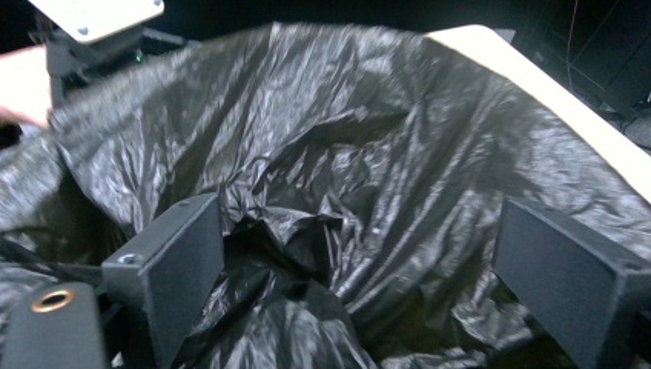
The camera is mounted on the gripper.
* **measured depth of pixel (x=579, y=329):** 6.9 centimeters.
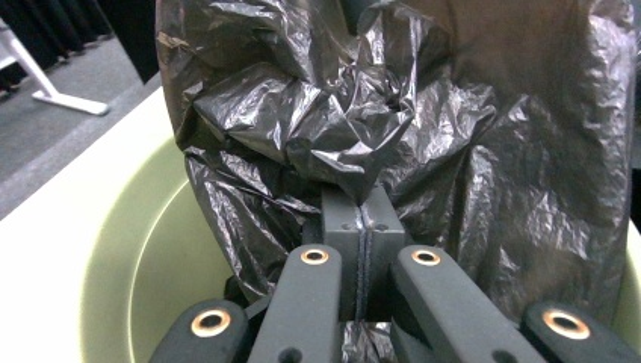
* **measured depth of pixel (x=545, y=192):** 11.0 centimeters.
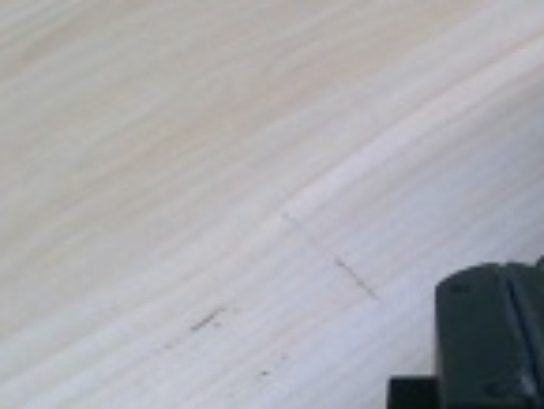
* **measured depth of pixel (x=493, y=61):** 31.4 centimeters.
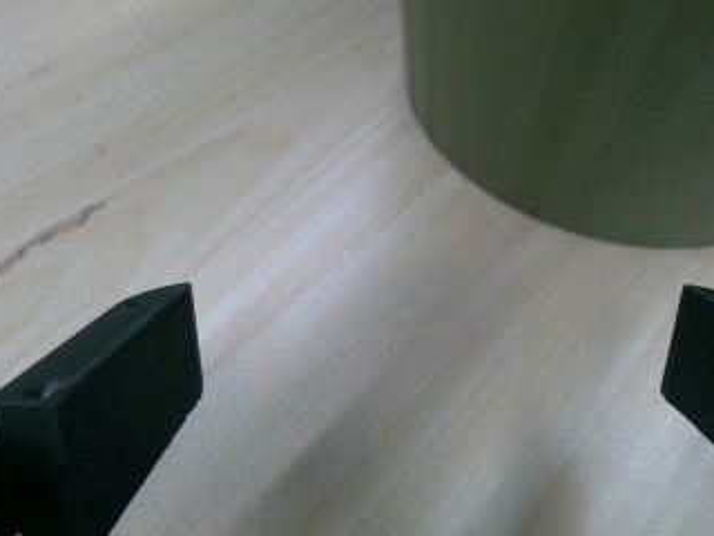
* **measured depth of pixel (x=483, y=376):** 12.8 centimeters.
